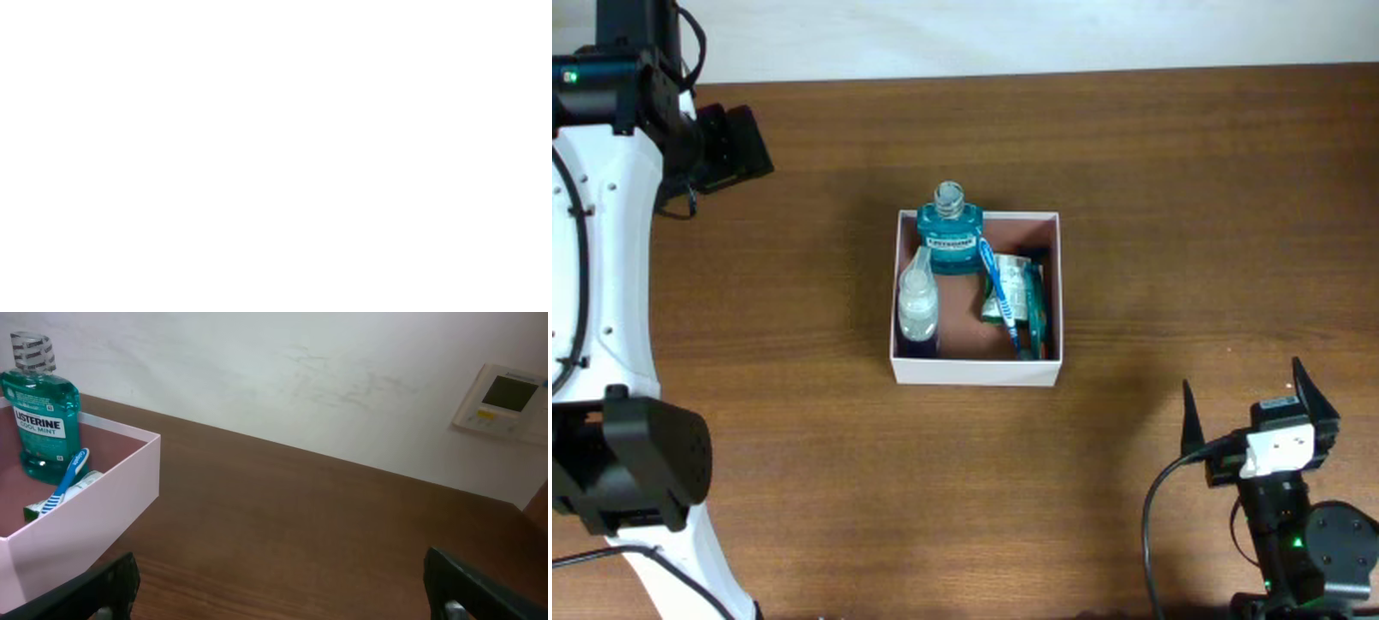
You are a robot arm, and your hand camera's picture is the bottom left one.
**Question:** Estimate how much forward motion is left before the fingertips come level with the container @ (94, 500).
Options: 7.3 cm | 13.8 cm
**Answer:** 13.8 cm

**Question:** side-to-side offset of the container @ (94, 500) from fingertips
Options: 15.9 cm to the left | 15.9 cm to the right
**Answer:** 15.9 cm to the left

